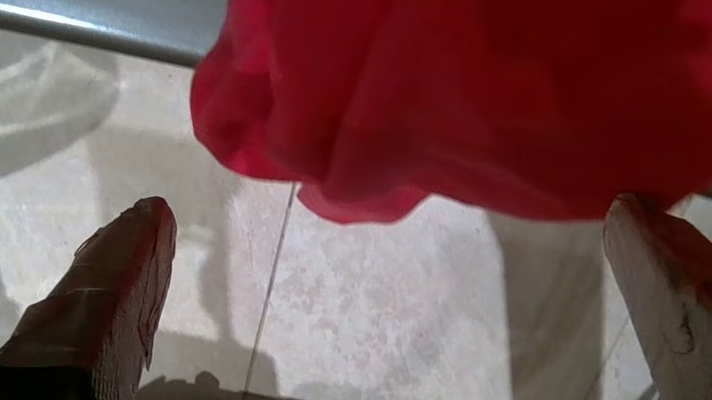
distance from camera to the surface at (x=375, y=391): 60 centimeters
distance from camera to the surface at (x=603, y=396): 57 centimeters
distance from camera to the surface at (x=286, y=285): 57 centimeters
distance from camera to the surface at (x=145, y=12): 19 centimeters
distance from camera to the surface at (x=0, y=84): 53 centimeters
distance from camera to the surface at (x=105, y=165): 55 centimeters
